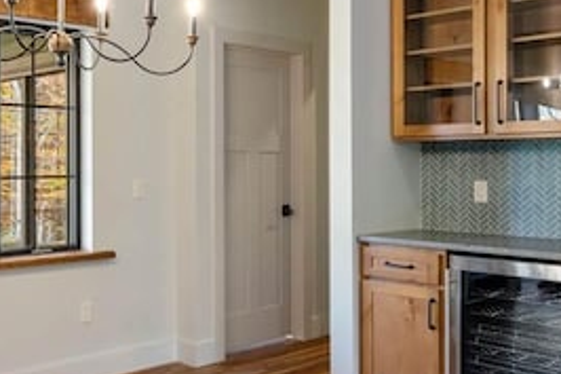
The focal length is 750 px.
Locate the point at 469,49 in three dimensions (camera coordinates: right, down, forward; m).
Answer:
(0.93, -0.70, 3.99)

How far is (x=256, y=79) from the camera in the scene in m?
5.23

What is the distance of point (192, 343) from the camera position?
4756 millimetres

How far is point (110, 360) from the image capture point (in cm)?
442

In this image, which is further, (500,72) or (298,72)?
(298,72)

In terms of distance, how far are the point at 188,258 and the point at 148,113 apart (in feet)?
3.13

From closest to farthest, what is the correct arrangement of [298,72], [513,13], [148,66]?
[513,13]
[148,66]
[298,72]

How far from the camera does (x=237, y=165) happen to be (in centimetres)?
511

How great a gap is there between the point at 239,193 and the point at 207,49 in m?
1.00

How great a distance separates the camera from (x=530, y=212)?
4154 millimetres

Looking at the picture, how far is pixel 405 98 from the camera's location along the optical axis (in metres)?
4.17

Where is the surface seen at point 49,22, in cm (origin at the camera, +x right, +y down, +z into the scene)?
(-129, -92, 403)

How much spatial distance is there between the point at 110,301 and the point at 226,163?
1211 millimetres

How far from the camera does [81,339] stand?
4269 mm

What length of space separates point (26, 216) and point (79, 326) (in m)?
0.70

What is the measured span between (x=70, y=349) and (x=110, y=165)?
3.55 feet

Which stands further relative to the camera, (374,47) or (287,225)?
(287,225)

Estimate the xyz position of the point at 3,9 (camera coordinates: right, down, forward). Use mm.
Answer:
(-1462, -937, 3771)

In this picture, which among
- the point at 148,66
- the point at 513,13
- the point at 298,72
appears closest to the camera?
the point at 513,13

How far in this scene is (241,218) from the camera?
5162 mm

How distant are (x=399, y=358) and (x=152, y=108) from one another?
2.03 meters

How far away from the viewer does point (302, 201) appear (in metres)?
5.62

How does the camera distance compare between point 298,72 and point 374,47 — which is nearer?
point 374,47
